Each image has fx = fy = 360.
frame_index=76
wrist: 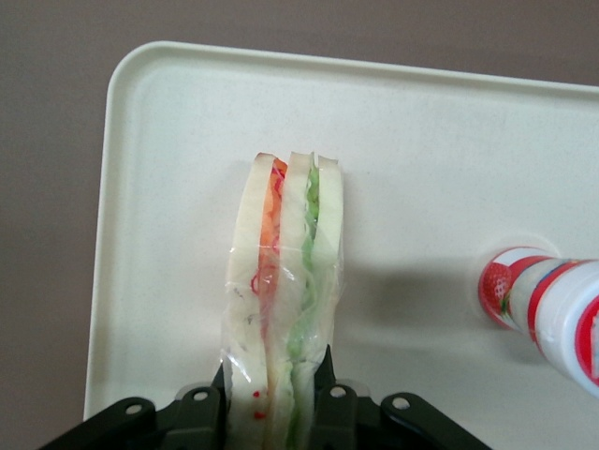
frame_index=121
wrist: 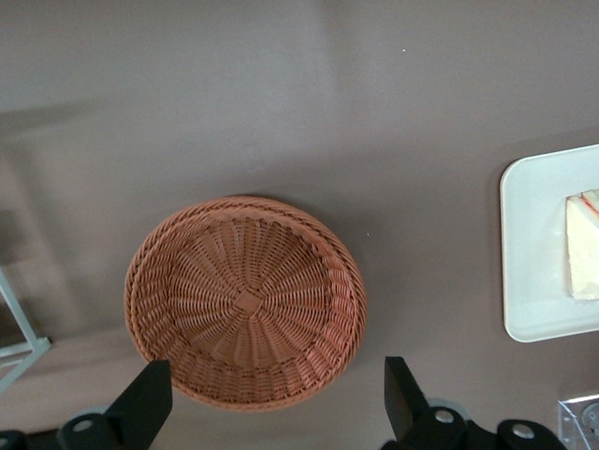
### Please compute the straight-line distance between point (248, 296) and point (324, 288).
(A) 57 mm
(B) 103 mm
(B)

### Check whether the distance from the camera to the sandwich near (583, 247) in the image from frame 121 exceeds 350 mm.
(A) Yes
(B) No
(A)

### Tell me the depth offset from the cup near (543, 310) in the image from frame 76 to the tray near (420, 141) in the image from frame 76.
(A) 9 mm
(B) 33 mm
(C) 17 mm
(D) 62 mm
(D)

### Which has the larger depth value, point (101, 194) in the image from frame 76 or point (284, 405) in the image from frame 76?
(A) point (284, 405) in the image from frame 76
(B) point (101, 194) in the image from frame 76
(B)

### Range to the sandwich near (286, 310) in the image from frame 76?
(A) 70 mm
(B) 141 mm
(B)

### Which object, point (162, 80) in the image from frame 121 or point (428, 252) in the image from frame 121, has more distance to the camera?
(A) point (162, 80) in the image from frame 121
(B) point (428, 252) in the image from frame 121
(B)

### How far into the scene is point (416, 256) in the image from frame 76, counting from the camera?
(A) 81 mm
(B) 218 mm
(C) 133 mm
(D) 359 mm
(B)

